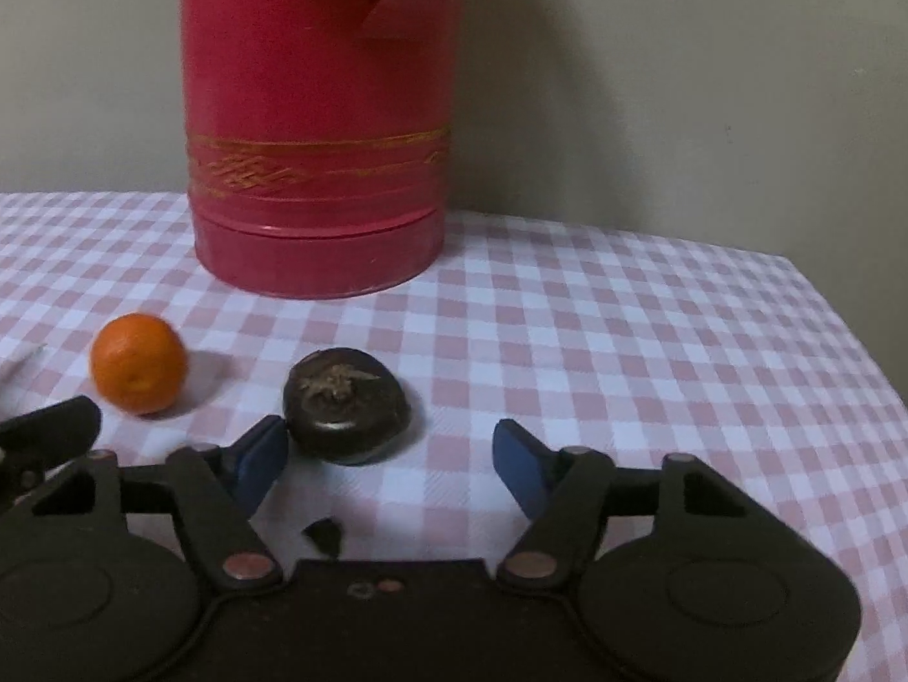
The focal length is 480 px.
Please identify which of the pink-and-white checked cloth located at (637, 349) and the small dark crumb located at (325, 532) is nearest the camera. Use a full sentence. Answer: Between the pink-and-white checked cloth located at (637, 349) and the small dark crumb located at (325, 532), the one closer to the camera is the small dark crumb.
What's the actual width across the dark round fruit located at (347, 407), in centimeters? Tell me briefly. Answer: The dark round fruit located at (347, 407) measures 3.9 centimeters across.
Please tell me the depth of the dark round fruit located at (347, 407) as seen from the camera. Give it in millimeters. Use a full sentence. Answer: In camera coordinates, the dark round fruit located at (347, 407) has a depth of 137 millimeters.
